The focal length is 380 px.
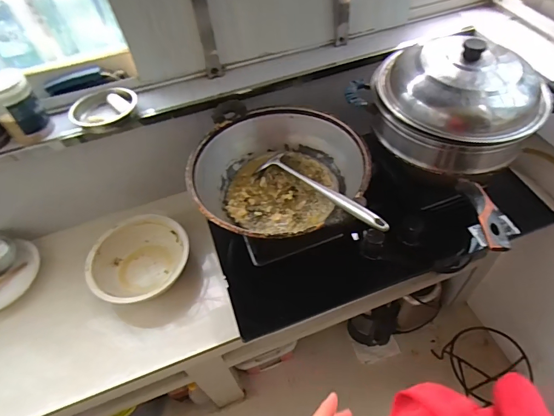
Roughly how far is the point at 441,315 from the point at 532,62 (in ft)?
3.19

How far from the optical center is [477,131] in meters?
0.70

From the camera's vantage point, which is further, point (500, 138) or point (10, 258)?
point (10, 258)

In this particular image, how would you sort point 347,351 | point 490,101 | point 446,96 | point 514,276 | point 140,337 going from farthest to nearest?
point 140,337, point 347,351, point 514,276, point 490,101, point 446,96

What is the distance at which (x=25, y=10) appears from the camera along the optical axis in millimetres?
829

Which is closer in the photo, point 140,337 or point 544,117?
point 544,117

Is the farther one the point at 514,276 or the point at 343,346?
the point at 343,346

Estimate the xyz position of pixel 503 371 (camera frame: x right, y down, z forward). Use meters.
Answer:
(0.757, 0.544, 1.242)

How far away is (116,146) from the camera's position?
1.01 meters

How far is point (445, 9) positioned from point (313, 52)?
385mm

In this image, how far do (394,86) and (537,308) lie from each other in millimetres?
913

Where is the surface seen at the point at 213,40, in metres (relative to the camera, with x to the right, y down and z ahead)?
(-0.140, -0.372, 0.863)

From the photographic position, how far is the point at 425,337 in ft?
4.62

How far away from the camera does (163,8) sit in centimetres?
80.0

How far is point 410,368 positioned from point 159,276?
939 millimetres

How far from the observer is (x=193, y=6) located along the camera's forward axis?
0.81m

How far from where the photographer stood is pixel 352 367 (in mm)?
1382

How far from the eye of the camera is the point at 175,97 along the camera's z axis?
899 mm

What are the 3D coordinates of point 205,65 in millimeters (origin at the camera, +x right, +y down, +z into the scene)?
(-165, -329, 897)

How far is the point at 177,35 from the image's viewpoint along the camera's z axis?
0.84 m

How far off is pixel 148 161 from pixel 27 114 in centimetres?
34.5

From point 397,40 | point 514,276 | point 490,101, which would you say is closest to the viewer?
point 490,101

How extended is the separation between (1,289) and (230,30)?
31.78 inches
